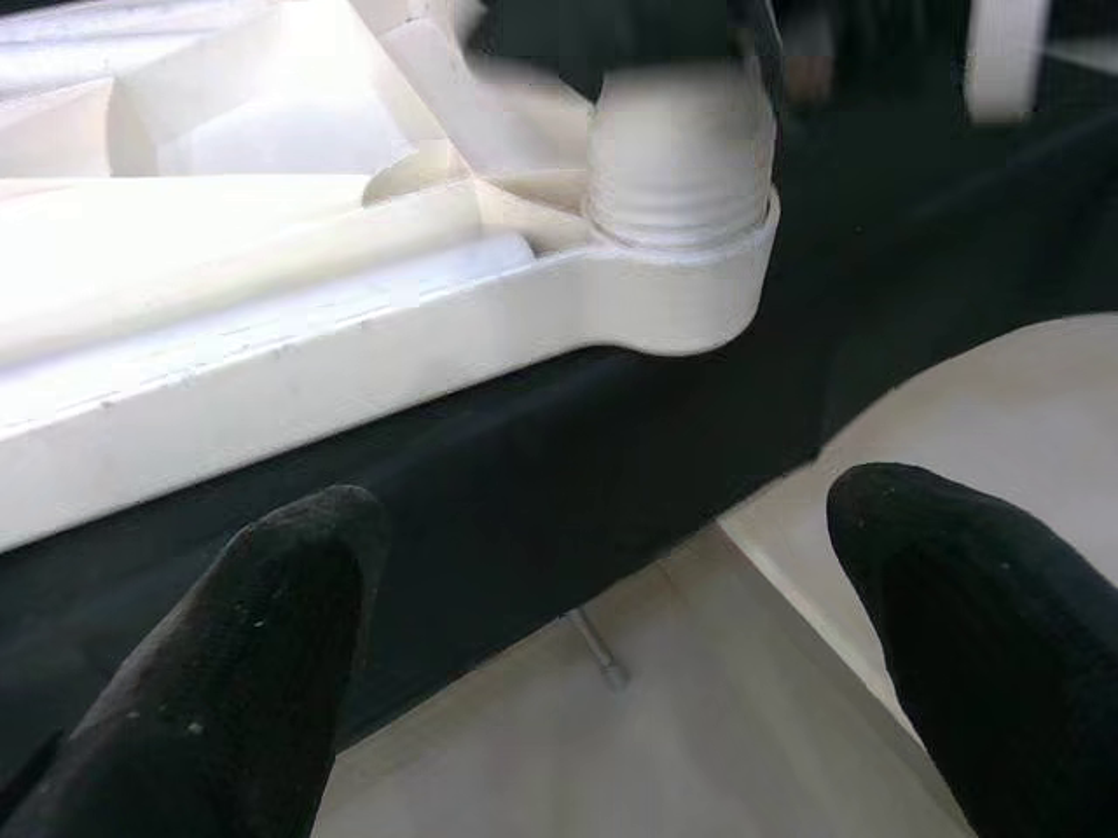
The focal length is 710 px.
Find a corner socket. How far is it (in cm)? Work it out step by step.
Location: (680, 227)
Endpoints: (591, 154), (772, 154)
Size in the image = 772 − 591 = 181 px
Physical size ≈ 4.5 cm
Distance = focal length × physical size / size in the image = 710 × 4.5 / 181 = 17.7 cm
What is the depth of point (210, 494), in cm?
19.2
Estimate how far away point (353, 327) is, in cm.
17.6
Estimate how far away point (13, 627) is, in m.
0.174
